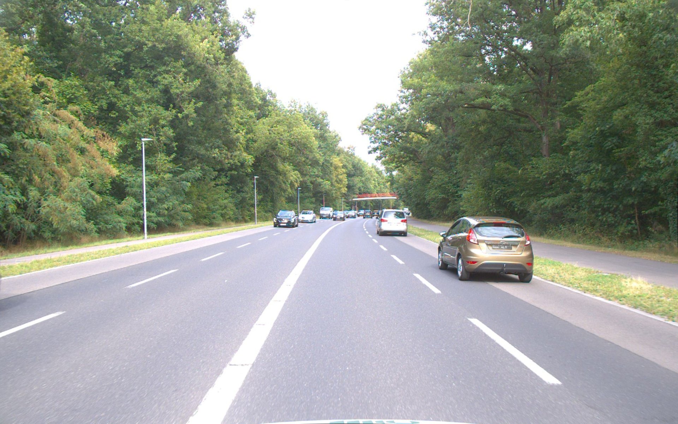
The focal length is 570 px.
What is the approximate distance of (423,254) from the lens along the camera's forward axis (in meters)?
20.7

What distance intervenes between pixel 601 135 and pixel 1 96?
81.5 feet

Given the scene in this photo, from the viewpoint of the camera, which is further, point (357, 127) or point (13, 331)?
point (357, 127)

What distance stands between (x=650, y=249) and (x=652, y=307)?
14.0m

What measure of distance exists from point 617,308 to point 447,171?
63916 mm

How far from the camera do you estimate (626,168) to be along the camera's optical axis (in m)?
25.8

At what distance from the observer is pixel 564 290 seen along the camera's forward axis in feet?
38.6

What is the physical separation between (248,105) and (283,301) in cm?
7003

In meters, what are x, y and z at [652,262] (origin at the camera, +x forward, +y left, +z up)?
(17.17, -9.26, -1.55)

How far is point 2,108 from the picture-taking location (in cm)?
2225

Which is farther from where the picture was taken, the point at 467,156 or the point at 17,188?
the point at 467,156

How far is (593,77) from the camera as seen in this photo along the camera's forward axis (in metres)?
33.4

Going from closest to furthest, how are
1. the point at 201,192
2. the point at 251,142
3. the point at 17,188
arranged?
1. the point at 17,188
2. the point at 201,192
3. the point at 251,142

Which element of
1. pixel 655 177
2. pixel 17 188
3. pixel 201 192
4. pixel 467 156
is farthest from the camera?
pixel 201 192

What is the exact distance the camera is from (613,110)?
26.1 m

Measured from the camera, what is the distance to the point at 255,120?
77680mm

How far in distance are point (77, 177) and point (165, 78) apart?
1157 centimetres

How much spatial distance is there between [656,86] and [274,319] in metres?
19.4

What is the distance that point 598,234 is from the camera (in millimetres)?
27723

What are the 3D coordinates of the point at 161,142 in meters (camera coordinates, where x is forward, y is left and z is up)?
(39.28, 12.61, 4.31)

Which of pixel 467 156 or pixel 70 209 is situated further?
pixel 467 156

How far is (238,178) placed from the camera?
67988mm

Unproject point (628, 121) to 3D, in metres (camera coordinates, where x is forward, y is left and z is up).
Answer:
(24.76, -12.30, 3.60)
